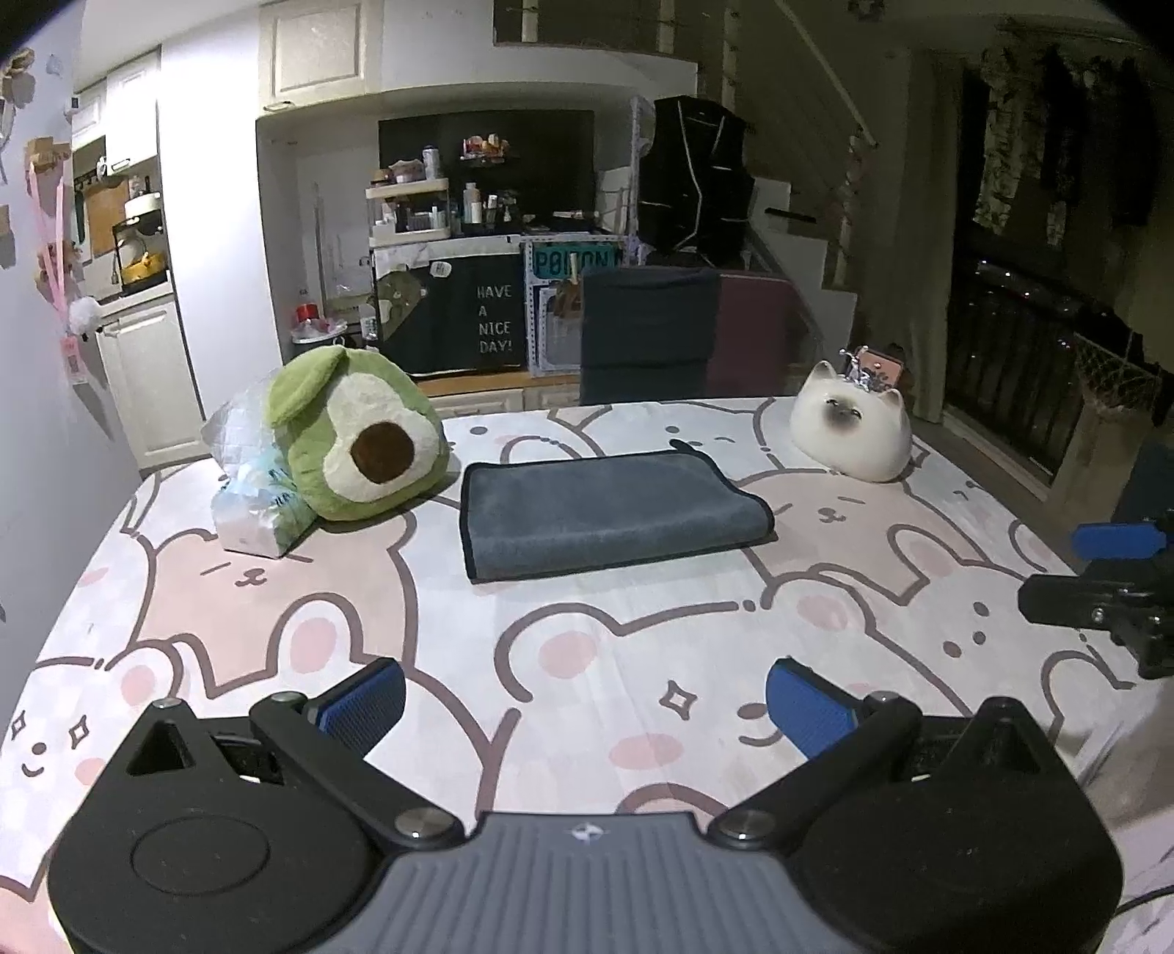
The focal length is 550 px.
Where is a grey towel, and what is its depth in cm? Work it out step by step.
Pixel: (610, 511)
Endpoints: (459, 526), (749, 493)
Size in pixels = √((749 - 459)² + (526 - 493)²) = 292 px
True size ≈ 30.6 cm
Depth = focal length × true size / size in pixels = 550 × 30.6 / 292 = 57.6 cm
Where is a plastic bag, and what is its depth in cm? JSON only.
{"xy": [250, 500], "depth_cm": 46.5}
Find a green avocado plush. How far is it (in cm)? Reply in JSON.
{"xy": [360, 441], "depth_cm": 51.7}
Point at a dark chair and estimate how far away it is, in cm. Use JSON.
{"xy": [650, 331], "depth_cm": 134.9}
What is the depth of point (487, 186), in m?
1.889
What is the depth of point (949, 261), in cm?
221.6
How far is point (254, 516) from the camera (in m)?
0.471
